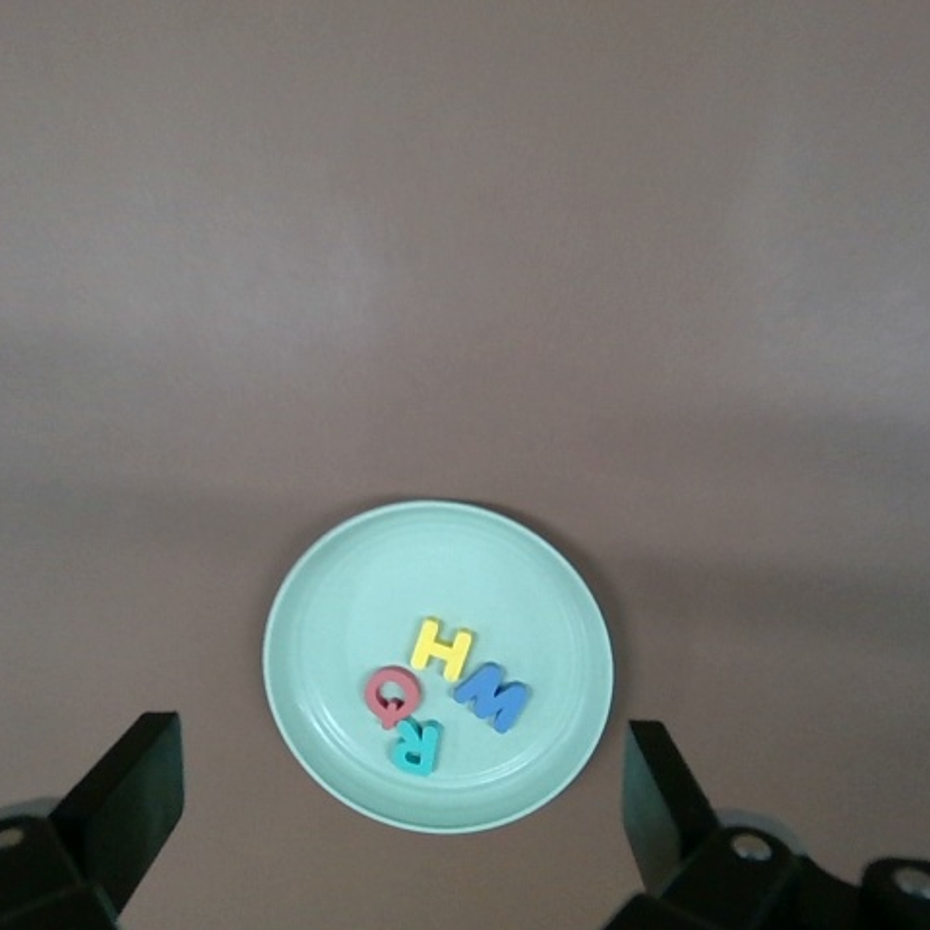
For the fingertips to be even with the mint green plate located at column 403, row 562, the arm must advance 27.8 centimetres.
